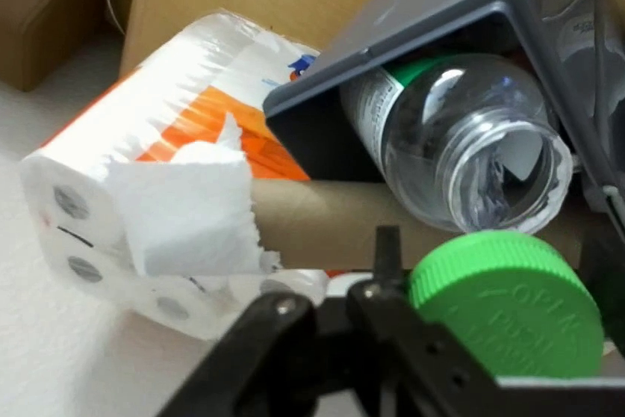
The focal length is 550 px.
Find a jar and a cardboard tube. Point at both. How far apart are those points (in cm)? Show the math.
Jar: at (460, 140), depth ≈ 21.3 cm
Cardboard tube: at (319, 223), depth ≈ 25.5 cm
Gap in the image plane ≈ 6.9 cm
Depth gap = 25.5 - 21.3 = 4.2 cm
Straight-line distance = √(gap in the image plane² + depth gap²) = √(6.9² + 4.2²) = 8.1 cm
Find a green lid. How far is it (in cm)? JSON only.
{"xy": [512, 316], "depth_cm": 14.1}
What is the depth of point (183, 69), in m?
0.583
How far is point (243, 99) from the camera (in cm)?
57.6
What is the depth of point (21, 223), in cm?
70.8
